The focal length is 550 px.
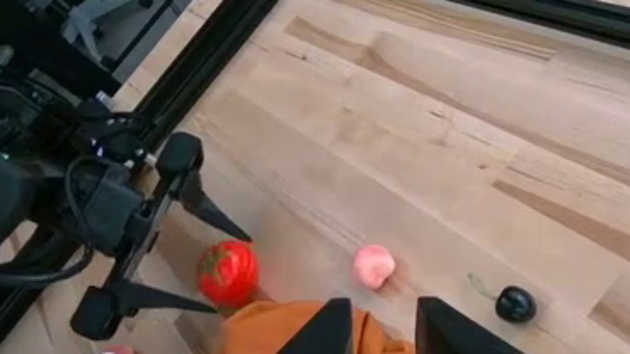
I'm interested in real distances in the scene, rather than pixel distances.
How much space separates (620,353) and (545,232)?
93 millimetres

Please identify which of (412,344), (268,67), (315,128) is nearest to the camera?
(412,344)

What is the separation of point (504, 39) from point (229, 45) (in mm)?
353

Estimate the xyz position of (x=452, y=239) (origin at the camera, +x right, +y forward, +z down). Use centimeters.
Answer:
(10.3, 40.7, 4.7)

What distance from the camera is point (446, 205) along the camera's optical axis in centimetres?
42.5

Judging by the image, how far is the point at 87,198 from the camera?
442 millimetres

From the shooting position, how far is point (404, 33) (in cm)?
55.2

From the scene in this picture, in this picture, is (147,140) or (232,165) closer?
(232,165)

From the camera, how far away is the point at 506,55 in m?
0.467

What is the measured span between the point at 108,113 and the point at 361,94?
0.369 metres

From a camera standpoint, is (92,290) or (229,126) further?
(229,126)

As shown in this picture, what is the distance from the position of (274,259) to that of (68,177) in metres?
0.181

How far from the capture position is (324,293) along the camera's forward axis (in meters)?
0.446

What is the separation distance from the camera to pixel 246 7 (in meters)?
0.716

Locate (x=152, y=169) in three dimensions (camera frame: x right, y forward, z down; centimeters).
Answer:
(-19.6, 67.9, -0.8)

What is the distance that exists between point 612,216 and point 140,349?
1.415 ft

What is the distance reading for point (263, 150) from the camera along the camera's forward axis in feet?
1.906

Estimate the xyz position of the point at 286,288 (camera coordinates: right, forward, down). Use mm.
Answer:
(-24, 469, 96)

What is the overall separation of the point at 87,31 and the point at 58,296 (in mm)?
2687

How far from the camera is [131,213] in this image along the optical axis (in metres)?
0.437

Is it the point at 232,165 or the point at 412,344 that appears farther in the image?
the point at 232,165

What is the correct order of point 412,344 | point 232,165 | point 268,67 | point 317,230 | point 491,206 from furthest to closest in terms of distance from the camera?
point 268,67 → point 232,165 → point 317,230 → point 491,206 → point 412,344

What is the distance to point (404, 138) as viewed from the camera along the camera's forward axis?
483 millimetres
